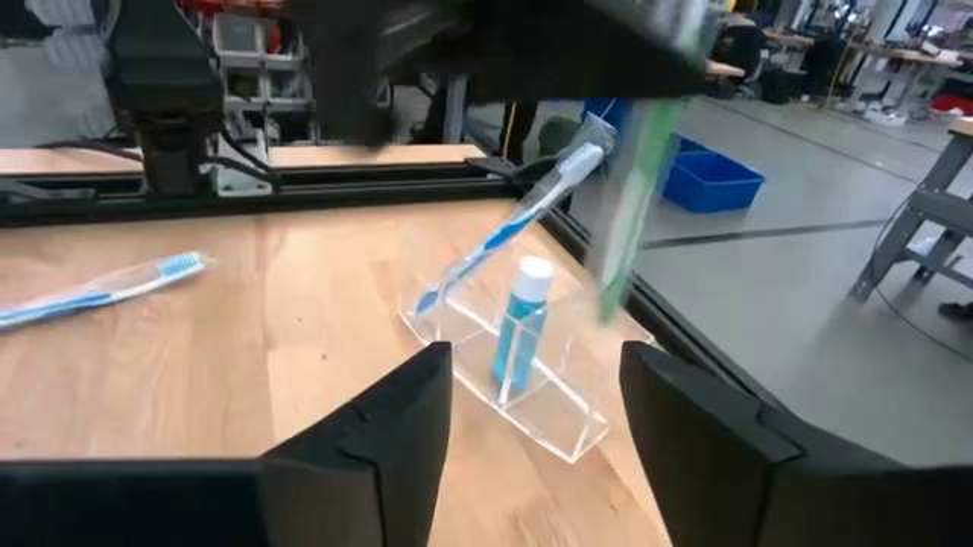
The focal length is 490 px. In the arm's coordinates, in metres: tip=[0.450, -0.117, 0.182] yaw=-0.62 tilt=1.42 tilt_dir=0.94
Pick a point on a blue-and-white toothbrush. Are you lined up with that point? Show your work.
Blue-and-white toothbrush: at (575, 166)
Where the gripper would land, going straight down: below the picture
Error right in the picture ≈ 0.045 m
Error up in the picture ≈ 0.221 m
Picture right, in the arm's axes = (cos(yaw), sin(yaw)) = (cos(-0.62), sin(-0.62)) = (0.814, -0.581)
Picture up, in the arm's axes = (-sin(yaw), cos(yaw)) = (0.581, 0.814)
Move = error right × picture right + error up × picture up = 0.045 × (0.814, -0.581) + 0.221 × (0.581, 0.814) = (0.165, 0.154) m
New position = tip + move = (0.450, -0.117) + (0.165, 0.154) = (0.615, 0.037) m
Length of the move = √(0.165² + 0.154²) = 0.226 m
Lined up (within 0.02 m)? 0.226 ≥ 0.02, so no
